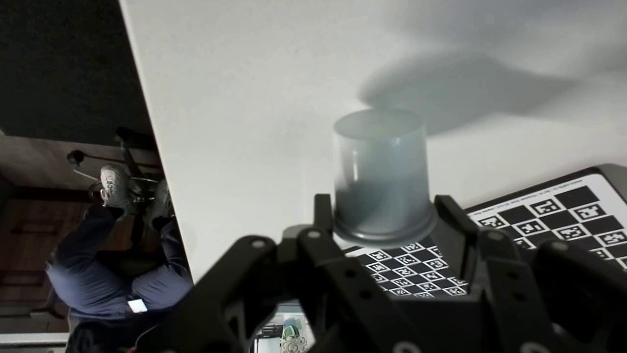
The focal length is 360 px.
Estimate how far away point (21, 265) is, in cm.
212.2
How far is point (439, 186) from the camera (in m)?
0.25
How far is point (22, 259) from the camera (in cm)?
213.5
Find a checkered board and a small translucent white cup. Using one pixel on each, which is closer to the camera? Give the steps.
Checkered board: pixel (573, 211), depth: about 25.8 cm
Small translucent white cup: pixel (386, 217), depth: about 14.5 cm
Comparison: 14.5 < 25.8
Closer to the camera: small translucent white cup
